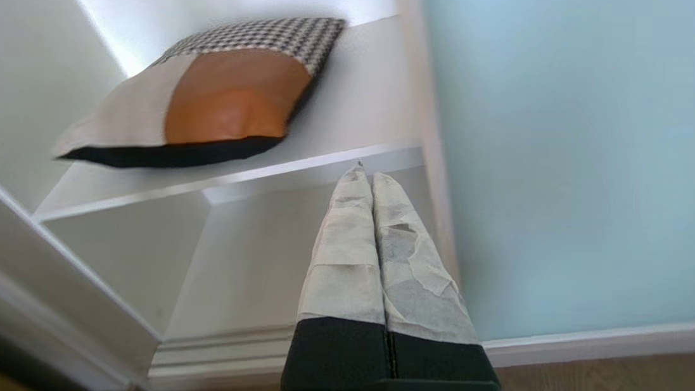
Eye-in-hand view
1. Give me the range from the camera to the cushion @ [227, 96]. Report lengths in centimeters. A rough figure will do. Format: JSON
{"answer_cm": 59}
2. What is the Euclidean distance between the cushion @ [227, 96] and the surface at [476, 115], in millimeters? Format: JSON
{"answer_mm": 347}
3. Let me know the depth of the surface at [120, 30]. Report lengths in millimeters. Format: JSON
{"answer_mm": 951}
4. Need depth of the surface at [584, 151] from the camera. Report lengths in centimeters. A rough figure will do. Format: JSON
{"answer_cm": 51}
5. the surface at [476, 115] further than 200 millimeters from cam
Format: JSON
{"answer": true}
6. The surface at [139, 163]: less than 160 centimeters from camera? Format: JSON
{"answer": true}
